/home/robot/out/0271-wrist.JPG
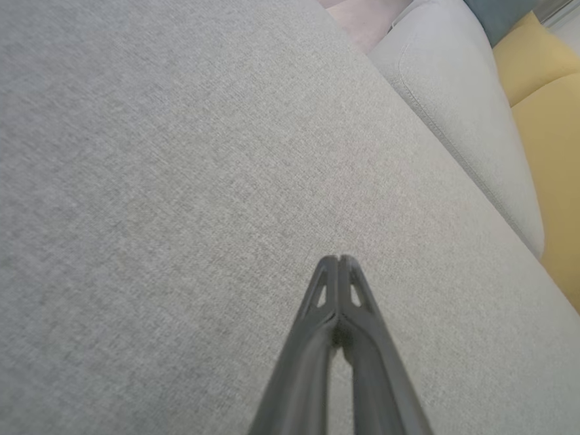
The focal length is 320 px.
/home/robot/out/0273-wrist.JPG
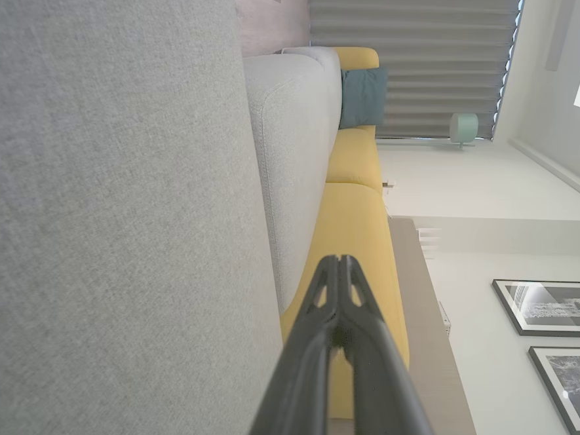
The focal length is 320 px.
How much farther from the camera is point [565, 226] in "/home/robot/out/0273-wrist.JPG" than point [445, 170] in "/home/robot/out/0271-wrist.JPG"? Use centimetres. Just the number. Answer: 150.6
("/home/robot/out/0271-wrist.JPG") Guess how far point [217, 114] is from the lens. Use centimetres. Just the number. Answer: 18.1
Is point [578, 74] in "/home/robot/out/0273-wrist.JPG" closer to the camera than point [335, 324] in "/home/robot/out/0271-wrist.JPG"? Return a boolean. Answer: False
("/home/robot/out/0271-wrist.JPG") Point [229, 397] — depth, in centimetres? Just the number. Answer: 12.4
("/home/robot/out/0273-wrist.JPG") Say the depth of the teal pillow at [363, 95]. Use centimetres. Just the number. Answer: 261.7
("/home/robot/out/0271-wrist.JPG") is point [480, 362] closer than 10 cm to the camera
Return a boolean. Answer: False
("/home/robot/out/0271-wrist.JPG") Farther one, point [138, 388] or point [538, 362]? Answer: point [538, 362]
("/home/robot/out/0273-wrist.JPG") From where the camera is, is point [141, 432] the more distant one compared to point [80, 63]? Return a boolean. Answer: True
